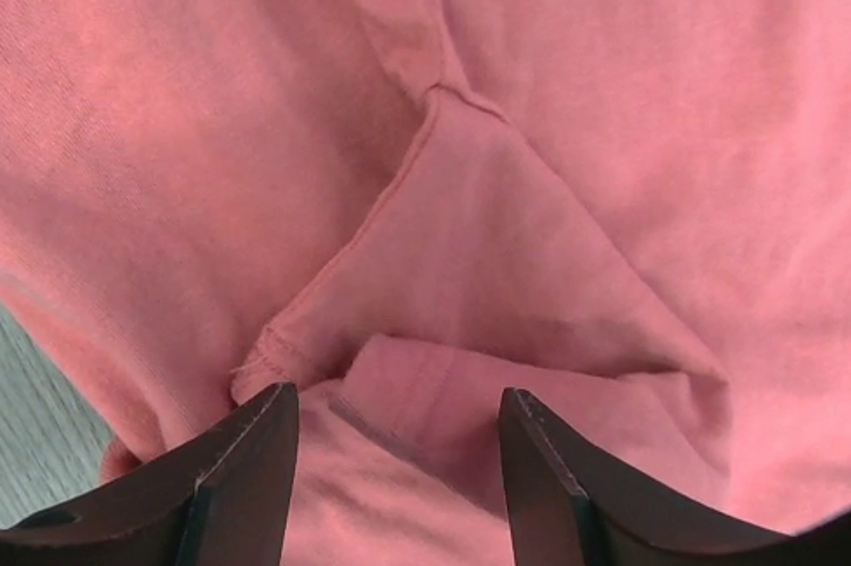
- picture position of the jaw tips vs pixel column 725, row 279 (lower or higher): lower
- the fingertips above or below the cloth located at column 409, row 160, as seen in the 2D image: below
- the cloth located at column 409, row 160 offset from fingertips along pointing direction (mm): 45
